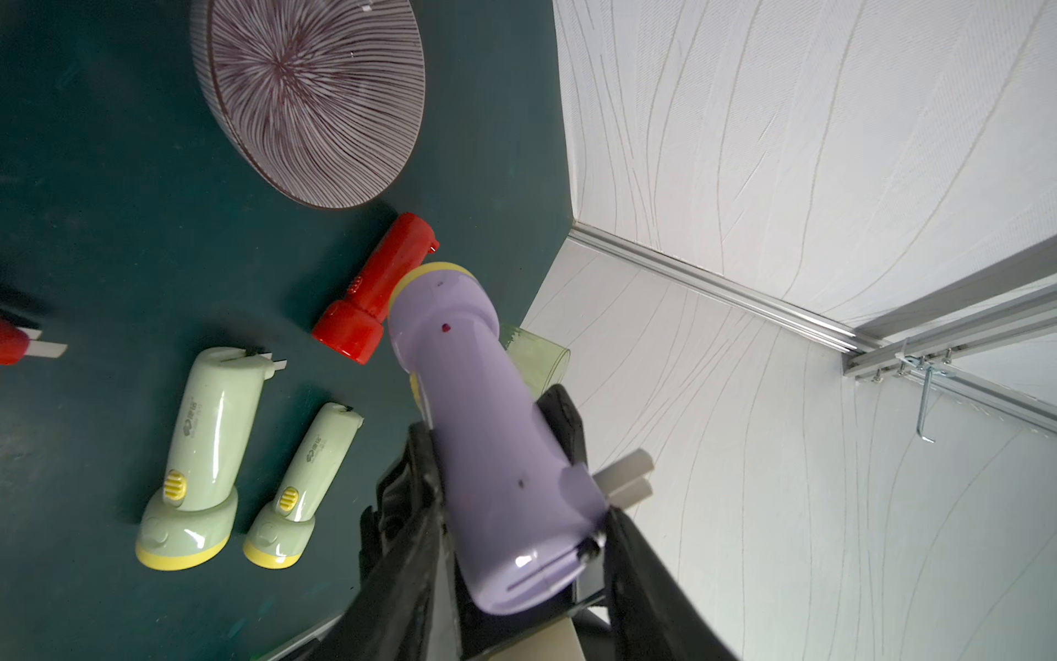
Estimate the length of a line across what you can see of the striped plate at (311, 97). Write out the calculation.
Real size ≈ 10.8 cm
Edge pixels: (207, 104), (424, 104)
Size in pixels = 424 − 207 = 217 px
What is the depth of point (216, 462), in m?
0.219
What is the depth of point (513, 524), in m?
0.085
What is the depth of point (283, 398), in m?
0.289
